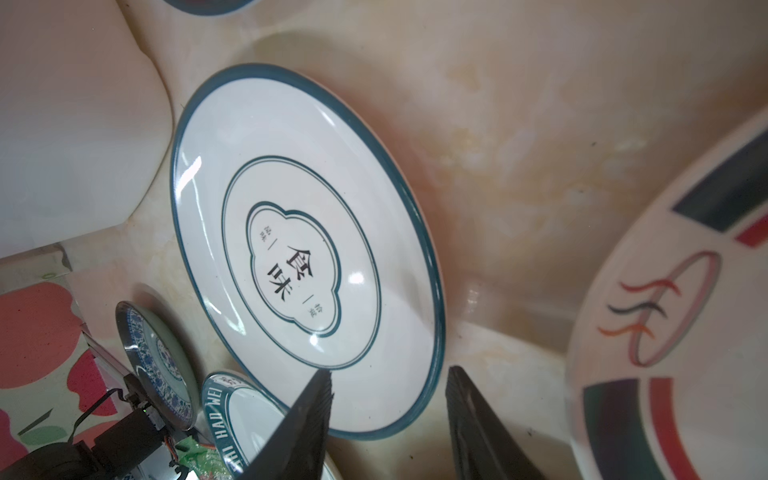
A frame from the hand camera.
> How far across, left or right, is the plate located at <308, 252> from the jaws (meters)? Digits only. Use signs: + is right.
-0.041
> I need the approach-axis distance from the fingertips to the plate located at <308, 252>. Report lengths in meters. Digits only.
0.058
